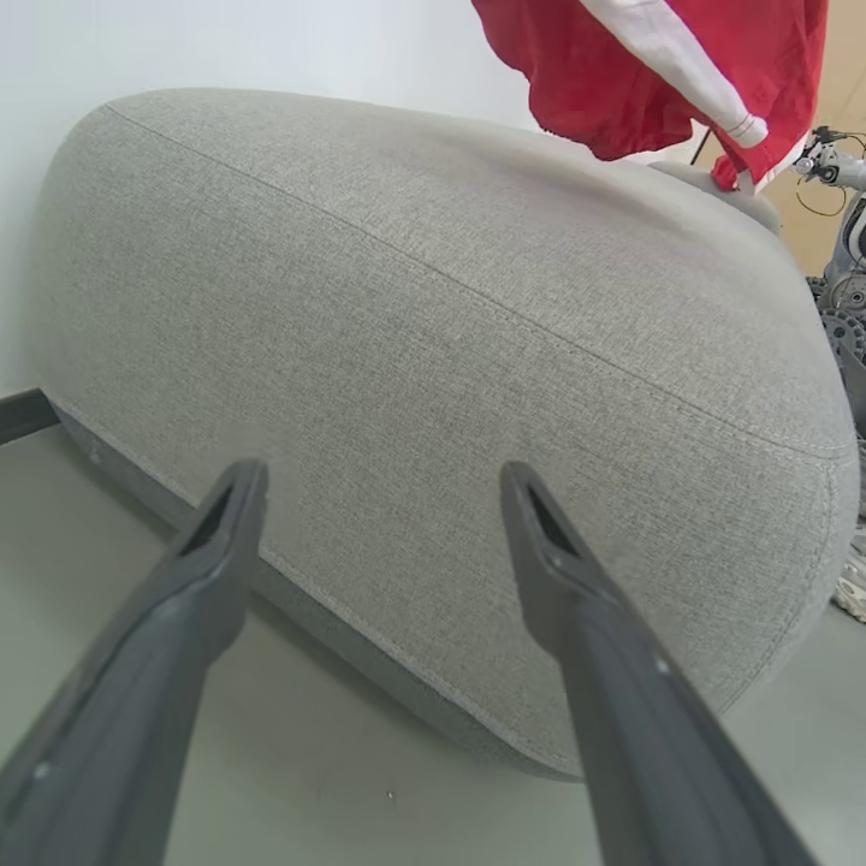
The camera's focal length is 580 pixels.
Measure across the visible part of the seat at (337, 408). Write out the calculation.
Physical span ≈ 52.4 cm
Opposite edges: (29, 341), (854, 522)
Apparent span = √((854 - 29)² + (522 - 341)²) = 845 px
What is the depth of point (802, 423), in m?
0.27
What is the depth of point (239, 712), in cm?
41.0
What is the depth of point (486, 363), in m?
0.28
